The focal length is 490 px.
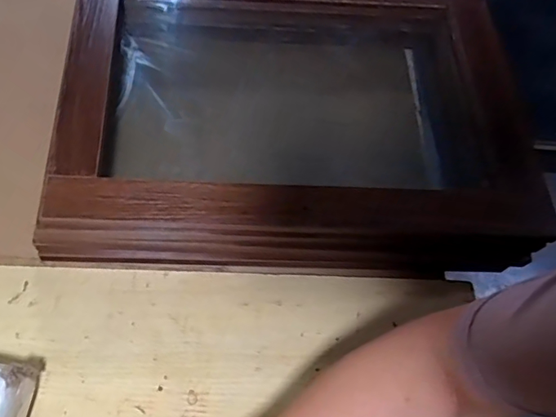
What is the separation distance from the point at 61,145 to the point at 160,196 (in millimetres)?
108

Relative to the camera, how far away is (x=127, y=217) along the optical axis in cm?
42.0

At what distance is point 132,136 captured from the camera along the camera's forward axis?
475 mm

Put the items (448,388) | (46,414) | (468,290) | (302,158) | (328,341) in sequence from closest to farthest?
1. (448,388)
2. (46,414)
3. (328,341)
4. (468,290)
5. (302,158)

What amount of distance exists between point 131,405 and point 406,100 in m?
0.48

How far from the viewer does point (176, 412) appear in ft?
1.36

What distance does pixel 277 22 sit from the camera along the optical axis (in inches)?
24.45

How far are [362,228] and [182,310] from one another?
0.18 metres

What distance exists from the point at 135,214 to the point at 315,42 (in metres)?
0.35

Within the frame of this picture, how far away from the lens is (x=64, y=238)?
432mm

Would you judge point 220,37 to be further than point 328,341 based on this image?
Yes

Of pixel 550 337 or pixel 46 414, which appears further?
pixel 46 414

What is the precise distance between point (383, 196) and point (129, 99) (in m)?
0.27

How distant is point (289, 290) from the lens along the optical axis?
19.07 inches

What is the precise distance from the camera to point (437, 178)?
0.57m

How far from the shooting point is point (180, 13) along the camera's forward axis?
0.58 m

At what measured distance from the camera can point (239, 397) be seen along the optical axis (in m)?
0.43

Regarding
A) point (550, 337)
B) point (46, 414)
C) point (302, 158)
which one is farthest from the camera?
point (302, 158)

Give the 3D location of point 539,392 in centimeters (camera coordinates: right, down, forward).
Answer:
(14.0, 10.1, 28.3)

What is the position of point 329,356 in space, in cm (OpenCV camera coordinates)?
(4.6, 13.8, 45.9)

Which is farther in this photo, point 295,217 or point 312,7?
point 312,7

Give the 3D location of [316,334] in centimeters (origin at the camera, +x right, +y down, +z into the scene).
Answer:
(3.5, 12.1, 47.0)

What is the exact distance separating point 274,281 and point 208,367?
4.20 inches
